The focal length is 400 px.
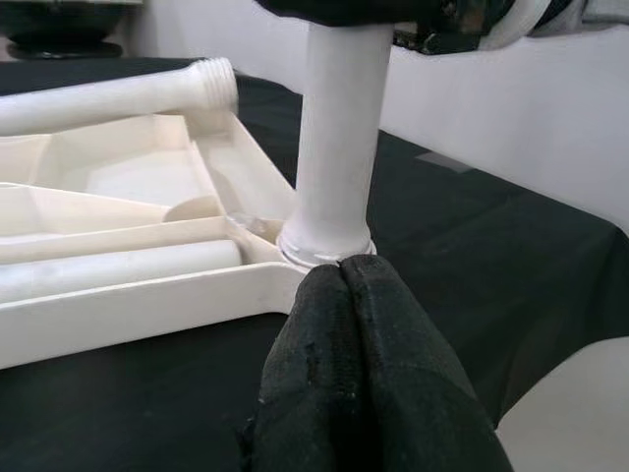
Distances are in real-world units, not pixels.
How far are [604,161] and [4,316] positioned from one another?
18.59 inches

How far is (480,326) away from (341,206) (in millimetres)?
127

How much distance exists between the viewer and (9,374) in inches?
6.64

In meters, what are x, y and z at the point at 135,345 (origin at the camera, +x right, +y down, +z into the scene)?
(-0.087, 0.052, 0.190)

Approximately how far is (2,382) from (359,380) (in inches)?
6.98

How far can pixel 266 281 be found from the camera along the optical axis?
8.12 inches

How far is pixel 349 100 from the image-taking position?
6.90 inches

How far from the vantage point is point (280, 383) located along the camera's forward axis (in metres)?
0.06

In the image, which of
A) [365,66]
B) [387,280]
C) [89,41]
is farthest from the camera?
[89,41]

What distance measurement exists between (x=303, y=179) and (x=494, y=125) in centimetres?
32.4

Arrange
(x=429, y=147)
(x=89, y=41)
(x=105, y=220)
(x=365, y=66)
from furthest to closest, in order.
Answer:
1. (x=89, y=41)
2. (x=429, y=147)
3. (x=105, y=220)
4. (x=365, y=66)

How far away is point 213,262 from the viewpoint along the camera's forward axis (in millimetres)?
211

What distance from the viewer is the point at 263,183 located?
33.0cm

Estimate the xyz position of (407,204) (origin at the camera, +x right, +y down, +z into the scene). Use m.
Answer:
(0.089, -0.034, 0.380)

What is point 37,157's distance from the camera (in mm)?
305

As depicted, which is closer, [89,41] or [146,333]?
[146,333]

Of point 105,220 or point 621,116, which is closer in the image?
point 105,220

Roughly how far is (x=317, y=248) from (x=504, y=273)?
17.3cm

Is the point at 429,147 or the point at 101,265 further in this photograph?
the point at 429,147

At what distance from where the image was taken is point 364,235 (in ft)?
0.74

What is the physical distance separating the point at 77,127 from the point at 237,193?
158 millimetres

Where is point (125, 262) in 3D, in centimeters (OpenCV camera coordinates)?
(-9.5, 1.2, 19.6)

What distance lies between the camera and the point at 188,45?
0.88 metres
